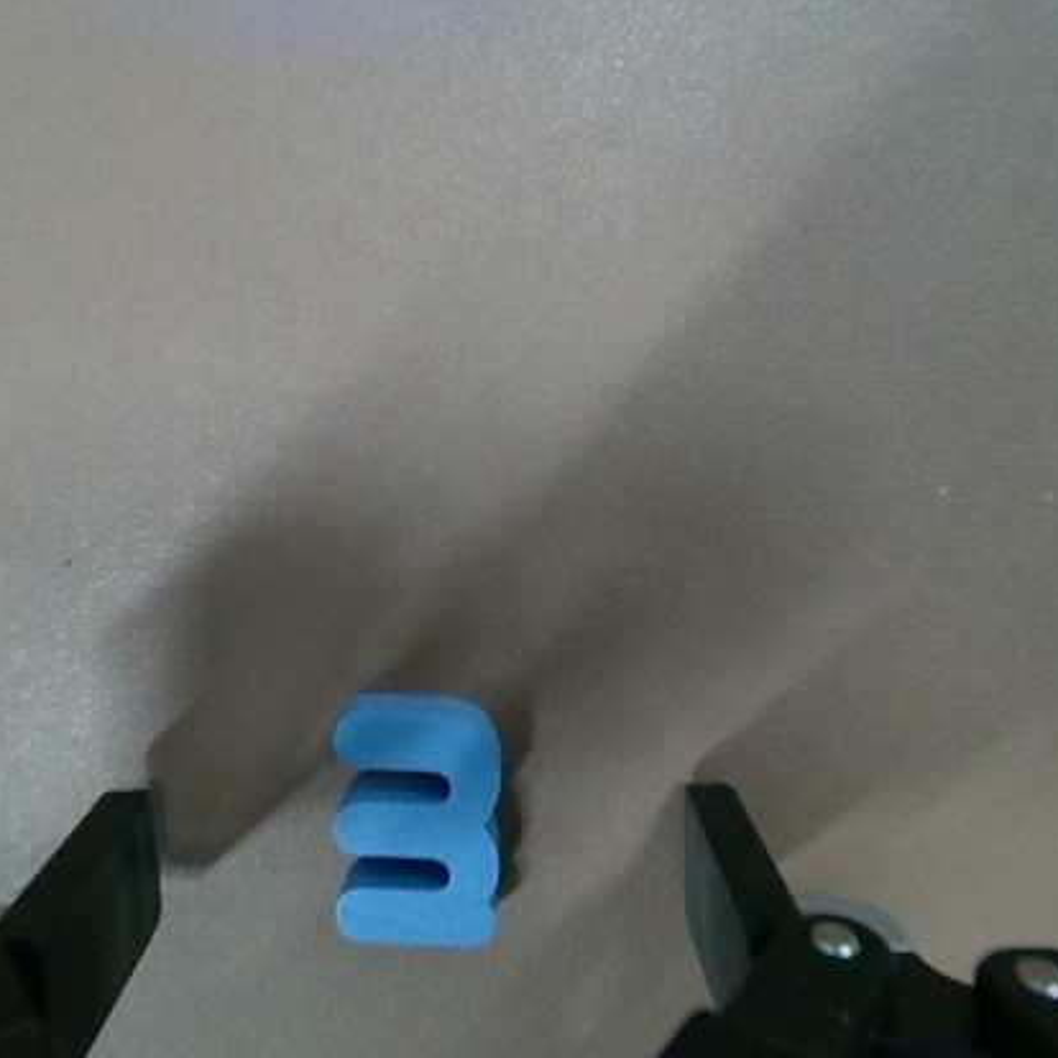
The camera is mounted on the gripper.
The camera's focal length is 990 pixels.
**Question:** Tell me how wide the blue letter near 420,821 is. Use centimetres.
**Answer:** 2.4 centimetres.

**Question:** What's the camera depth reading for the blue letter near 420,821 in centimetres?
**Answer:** 14.2 centimetres.

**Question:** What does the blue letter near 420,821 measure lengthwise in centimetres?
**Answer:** 3.8 centimetres.

